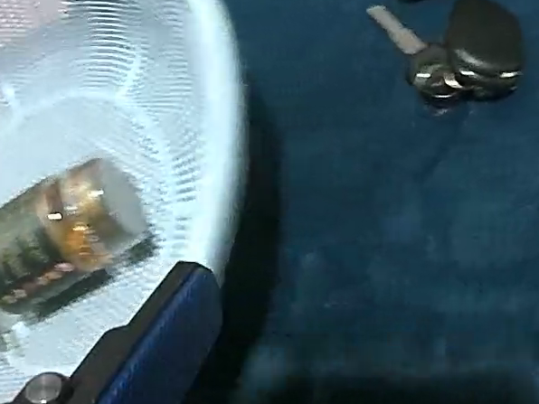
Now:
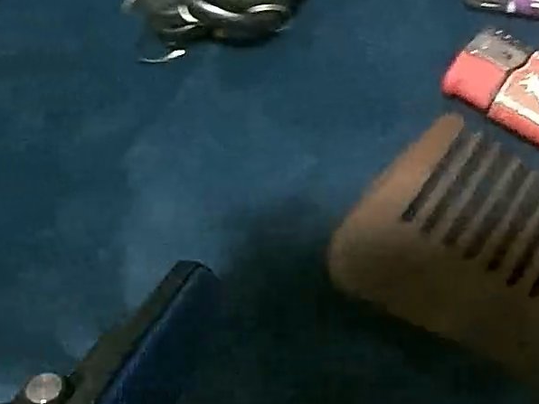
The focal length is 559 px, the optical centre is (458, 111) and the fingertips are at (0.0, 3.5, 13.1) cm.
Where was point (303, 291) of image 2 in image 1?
out of view
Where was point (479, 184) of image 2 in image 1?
out of view
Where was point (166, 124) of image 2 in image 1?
[456, 155]
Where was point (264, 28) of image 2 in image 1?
[507, 88]
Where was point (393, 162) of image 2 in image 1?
out of view
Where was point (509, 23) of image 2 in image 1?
out of view
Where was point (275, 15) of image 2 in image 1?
[514, 79]
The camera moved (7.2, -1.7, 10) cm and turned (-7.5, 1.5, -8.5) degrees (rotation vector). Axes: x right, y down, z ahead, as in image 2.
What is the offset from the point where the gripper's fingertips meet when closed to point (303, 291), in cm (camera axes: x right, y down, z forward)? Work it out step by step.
In image 1: out of view, so can't triangulate
Estimated depth ≈ 12.5 cm
Right of the camera ≈ -3.7 cm
Down from the camera ≈ 4.3 cm
From the fingertips = (right, down, depth) − fingertips = (-3.7, 4.3, 12.5) − (0.0, 3.5, 13.1) = (-3.7, 0.8, -0.6) cm
Would closing now pinch that exact spot? maybe
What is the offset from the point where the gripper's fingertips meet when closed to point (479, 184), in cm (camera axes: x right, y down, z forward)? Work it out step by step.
In image 1: out of view, so can't triangulate
Estimated depth ≈ 13.6 cm
Right of the camera = (x − centre x) × depth / focal length = (479 − 458) × 13.6 / 559 = 0.5 cm
Down from the camera = (y − centre y) × depth / focal length = (184 − 111) × 13.6 / 559 = 1.8 cm
From the fingertips = (right, down, depth) − fingertips = (0.5, 1.8, 13.6) − (0.0, 3.5, 13.1) = (0.5, -1.7, 0.5) cm
Would closing now pinch that exact spot? maybe
